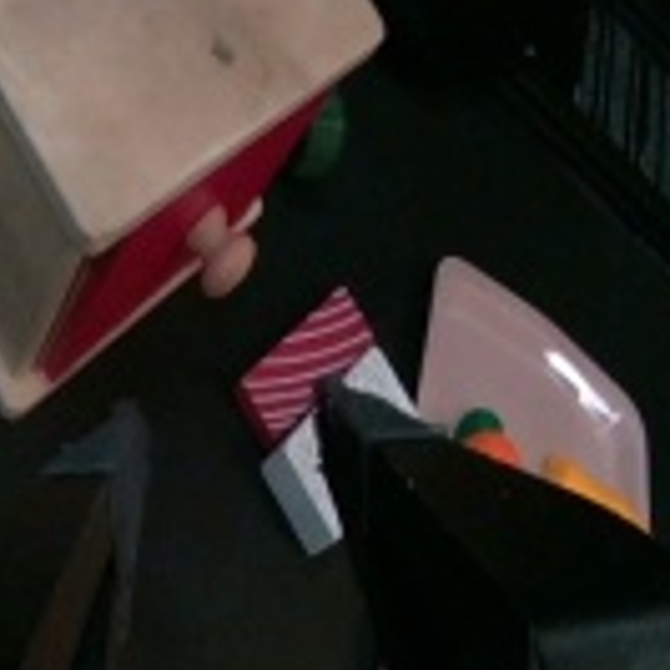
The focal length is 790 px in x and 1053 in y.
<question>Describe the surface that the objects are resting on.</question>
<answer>The objects are resting on a dark, nearly black surface.</answer>
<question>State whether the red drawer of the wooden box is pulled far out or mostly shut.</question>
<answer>Mostly shut</answer>
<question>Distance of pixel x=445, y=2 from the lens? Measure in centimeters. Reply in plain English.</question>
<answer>Approximately 47.9 cm.</answer>
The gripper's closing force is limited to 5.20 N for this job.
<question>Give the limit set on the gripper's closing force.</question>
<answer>5.20 N</answer>
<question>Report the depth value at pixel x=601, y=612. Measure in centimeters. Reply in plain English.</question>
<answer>Depth: 8.1 cm.</answer>
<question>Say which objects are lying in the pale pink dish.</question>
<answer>An orange item with a green top and a yellow-orange item are in the pink dish.</answer>
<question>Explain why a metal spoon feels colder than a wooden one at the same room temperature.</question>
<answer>Metal conducts heat away from your hand faster than wood does.</answer>
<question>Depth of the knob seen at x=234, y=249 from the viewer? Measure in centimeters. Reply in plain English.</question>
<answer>Close to 29.7 cm.</answer>
